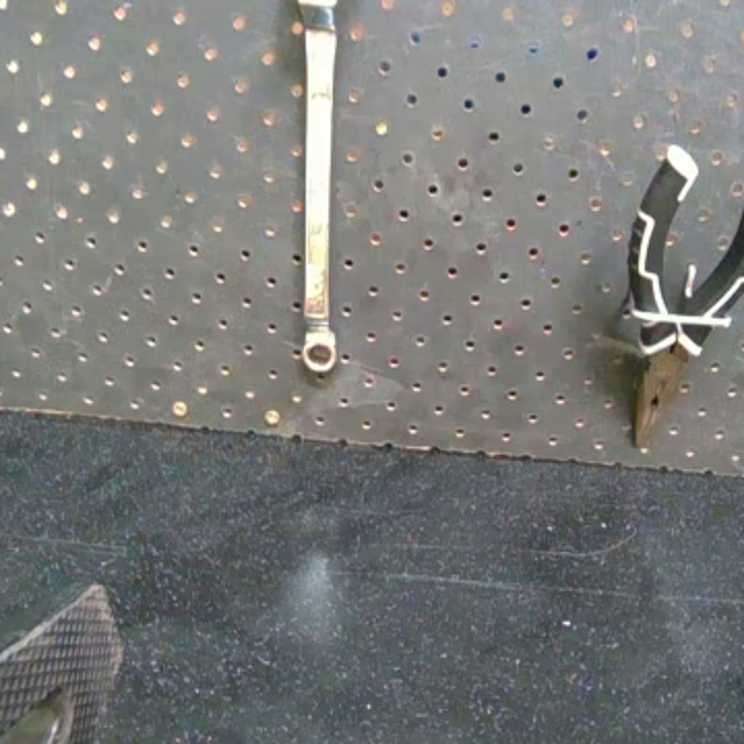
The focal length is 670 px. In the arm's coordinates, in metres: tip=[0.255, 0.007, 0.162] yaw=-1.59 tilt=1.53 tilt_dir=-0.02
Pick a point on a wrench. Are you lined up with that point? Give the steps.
Wrench: pixel (317, 187)
Where the gripper would land if lowered straight down: below the picture
Offset right in the picture ≈ -0.065 m
Offset up in the picture ≈ 0.244 m
Picture right, in the arm's axes = (cos(yaw), sin(yaw)) = (cos(-1.59), sin(-1.59)) = (-0.019, -1.000)
Picture up, in the arm's axes = (-sin(yaw), cos(yaw)) = (1.000, -0.019)
Move = offset right * picture right + offset up * picture up = -0.065 * (-0.019, -1.000) + 0.244 * (1.000, -0.019) = (0.245, 0.060) m
New position = tip + move = (0.255, 0.007) + (0.245, 0.060) = (0.500, 0.067) m
Length of the move = sqrt(0.245^2 + 0.060^2) = 0.252 m
Lined up (within 0.02 m)? 0.252 >= 0.02, so no
